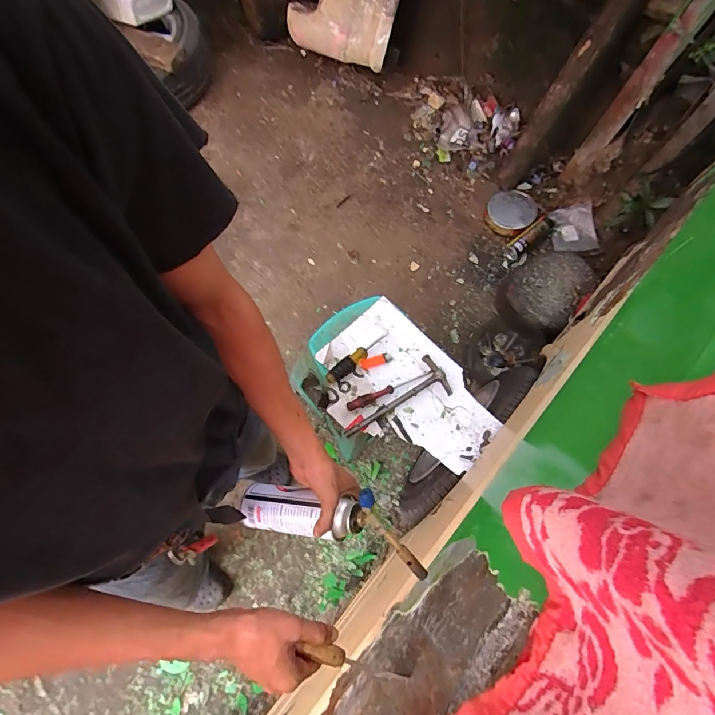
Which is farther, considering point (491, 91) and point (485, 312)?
point (491, 91)

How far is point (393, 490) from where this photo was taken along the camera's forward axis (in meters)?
1.29

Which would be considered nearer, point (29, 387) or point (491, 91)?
point (29, 387)

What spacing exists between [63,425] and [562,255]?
58.99 inches

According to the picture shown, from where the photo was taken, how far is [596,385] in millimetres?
1373

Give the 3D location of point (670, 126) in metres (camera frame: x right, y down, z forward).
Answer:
(1.022, -0.753, 1.347)

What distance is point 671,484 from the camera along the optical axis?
1.139 feet

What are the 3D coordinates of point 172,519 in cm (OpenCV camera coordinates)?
(-16.2, 14.2, 36.1)

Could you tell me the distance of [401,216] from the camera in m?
1.59

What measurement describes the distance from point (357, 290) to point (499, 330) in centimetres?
51.9

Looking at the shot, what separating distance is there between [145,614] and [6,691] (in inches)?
46.47

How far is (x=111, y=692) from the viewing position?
3.585ft

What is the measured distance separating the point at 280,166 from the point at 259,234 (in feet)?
1.02

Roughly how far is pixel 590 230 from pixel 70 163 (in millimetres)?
1665

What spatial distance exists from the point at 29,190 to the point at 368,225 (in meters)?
1.46

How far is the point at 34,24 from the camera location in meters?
0.18

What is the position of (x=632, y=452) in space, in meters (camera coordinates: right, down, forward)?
(0.268, 0.092, 0.403)

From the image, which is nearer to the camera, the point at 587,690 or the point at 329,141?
the point at 587,690

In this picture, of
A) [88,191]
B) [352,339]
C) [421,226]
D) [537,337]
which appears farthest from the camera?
[421,226]

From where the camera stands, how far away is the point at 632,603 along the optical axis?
0.23m

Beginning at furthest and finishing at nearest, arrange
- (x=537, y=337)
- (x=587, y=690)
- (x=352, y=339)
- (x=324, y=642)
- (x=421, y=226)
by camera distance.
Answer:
(x=421, y=226), (x=537, y=337), (x=352, y=339), (x=324, y=642), (x=587, y=690)

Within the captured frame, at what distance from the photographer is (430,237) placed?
5.150ft

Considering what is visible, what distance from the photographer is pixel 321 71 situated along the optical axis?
5.834ft
